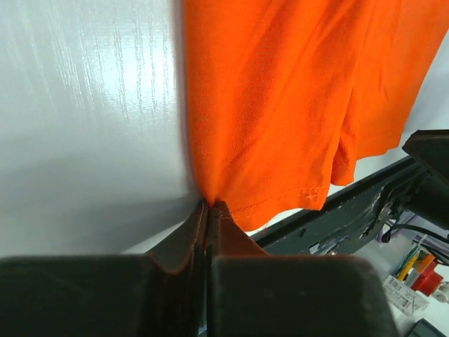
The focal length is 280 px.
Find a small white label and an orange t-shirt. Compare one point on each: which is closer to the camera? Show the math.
Small white label: pixel (401, 296), depth ≈ 68.3 cm
Orange t-shirt: pixel (303, 87), depth ≈ 14.3 cm
Compare the depths: 14.3 < 68.3
Answer: orange t-shirt
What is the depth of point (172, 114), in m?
0.11
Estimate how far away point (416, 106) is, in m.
0.26
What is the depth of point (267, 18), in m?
0.11
